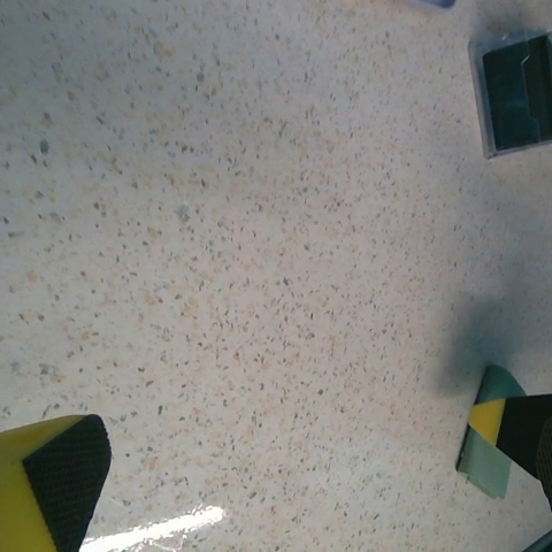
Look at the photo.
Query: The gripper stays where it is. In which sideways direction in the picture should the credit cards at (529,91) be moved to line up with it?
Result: left
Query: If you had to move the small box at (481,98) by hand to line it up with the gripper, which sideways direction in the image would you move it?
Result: left
